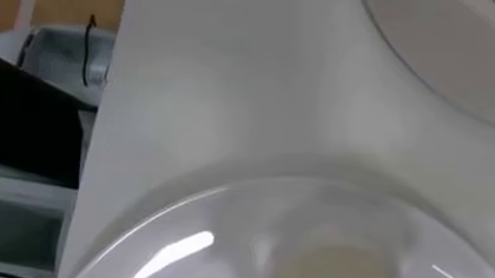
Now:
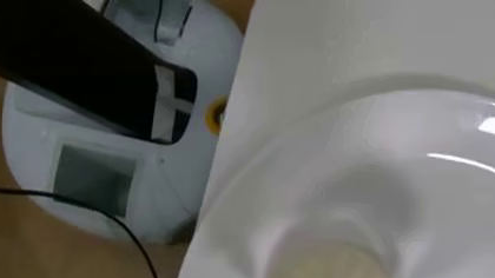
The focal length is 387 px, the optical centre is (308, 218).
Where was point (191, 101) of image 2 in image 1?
hidden
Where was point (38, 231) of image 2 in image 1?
out of view
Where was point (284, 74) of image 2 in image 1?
[140, 160]
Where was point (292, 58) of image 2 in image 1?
[149, 141]
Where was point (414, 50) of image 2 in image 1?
[278, 126]
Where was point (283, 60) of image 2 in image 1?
[139, 145]
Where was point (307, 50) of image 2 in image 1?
[164, 132]
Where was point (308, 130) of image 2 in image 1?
[151, 230]
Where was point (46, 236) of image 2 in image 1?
out of view
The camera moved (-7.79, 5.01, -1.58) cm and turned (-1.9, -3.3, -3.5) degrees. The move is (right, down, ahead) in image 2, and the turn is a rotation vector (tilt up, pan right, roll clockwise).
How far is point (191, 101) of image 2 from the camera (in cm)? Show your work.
Same point in image 1: hidden, so can't triangulate
Depth ≈ 80.9 cm
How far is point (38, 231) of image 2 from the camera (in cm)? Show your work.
Same point in image 1: out of view, so can't triangulate
Depth ≈ 107.0 cm
